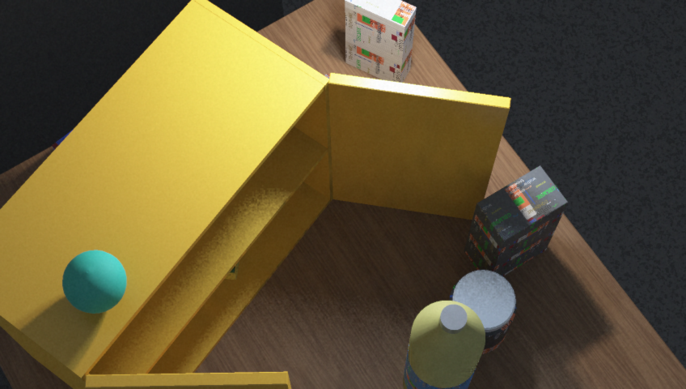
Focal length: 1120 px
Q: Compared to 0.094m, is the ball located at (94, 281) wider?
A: Nope.
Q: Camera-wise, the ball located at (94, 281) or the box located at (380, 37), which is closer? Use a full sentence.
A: Looking at the ball located at (94, 281) and the box located at (380, 37), what sits nearer the lens is the ball.
